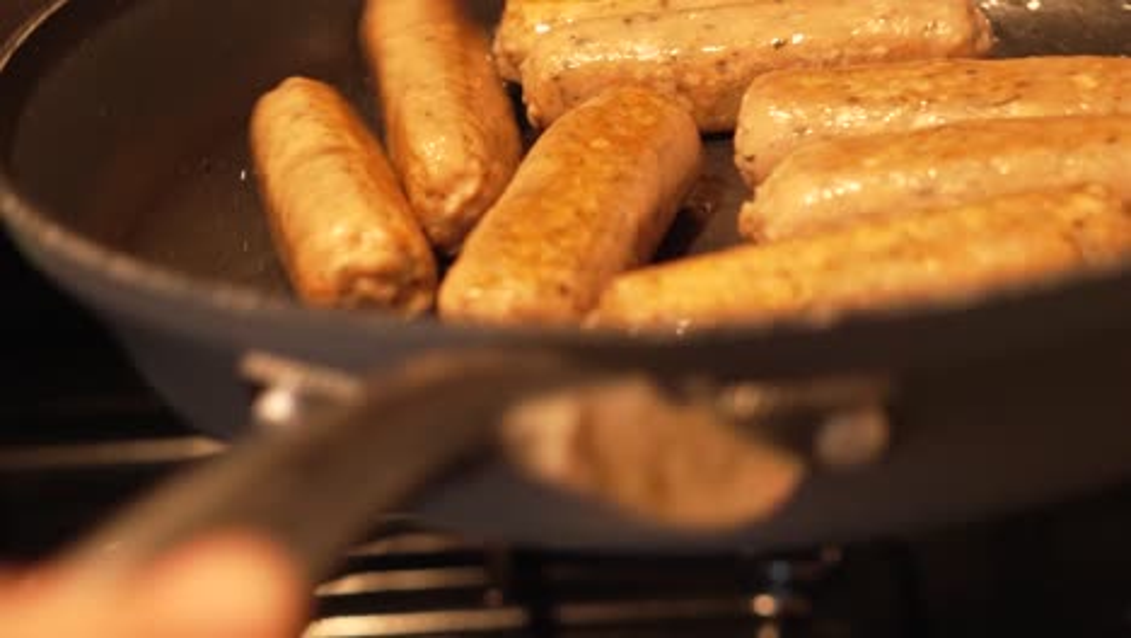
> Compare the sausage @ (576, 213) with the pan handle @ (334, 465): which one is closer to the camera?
It looks like the pan handle is nearer.
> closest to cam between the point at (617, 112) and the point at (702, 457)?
It's the point at (702, 457).
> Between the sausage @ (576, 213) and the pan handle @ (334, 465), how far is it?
About 18.4 centimetres apart.
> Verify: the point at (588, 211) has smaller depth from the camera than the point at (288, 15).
Yes.
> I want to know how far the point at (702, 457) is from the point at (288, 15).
Looks like 30.9 centimetres.
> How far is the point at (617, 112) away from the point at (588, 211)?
Estimated: 5.5 centimetres.
